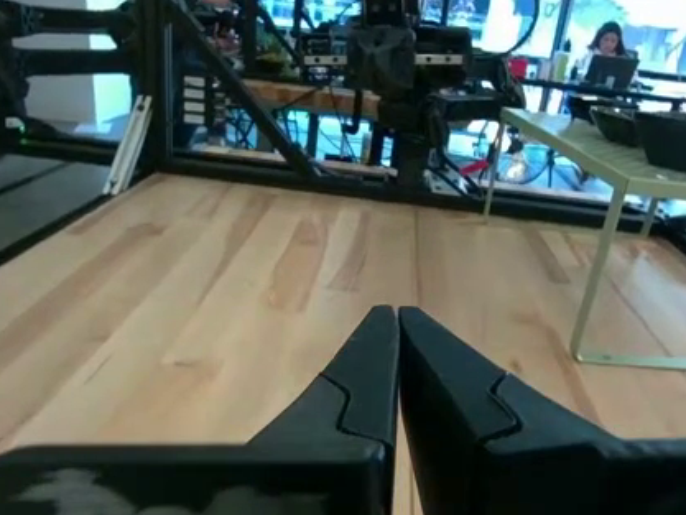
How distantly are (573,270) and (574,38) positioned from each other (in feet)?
15.005

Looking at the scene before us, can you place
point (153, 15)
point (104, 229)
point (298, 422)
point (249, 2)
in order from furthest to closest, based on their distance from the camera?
1. point (249, 2)
2. point (153, 15)
3. point (104, 229)
4. point (298, 422)

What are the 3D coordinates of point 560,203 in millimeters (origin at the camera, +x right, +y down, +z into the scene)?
(322, -81, 780)

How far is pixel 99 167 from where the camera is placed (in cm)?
80.1

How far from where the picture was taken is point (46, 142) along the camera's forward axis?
790mm

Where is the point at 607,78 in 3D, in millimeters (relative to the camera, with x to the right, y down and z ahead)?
(2129, -1441, 4171)

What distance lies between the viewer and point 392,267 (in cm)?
55.6

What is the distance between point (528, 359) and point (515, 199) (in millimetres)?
378

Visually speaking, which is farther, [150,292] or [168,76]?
[168,76]

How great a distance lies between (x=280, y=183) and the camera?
76.1cm

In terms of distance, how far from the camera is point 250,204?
0.691 meters

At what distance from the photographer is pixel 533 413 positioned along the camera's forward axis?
63 mm

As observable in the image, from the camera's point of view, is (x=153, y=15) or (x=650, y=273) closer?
(x=650, y=273)

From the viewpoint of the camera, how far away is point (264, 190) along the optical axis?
2.470ft

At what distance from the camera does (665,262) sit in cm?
63.9

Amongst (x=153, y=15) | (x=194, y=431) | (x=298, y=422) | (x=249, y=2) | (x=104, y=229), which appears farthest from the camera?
(x=249, y=2)

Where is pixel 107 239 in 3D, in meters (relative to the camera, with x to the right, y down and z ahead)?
(-0.241, -0.019, 0.553)

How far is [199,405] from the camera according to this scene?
1.115 ft

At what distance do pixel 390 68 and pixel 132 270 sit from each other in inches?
12.74

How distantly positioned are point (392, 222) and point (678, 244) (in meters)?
0.384

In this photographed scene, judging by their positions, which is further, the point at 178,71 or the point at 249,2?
the point at 249,2

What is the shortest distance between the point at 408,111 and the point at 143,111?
357 mm

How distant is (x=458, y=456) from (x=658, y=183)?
14.44 inches
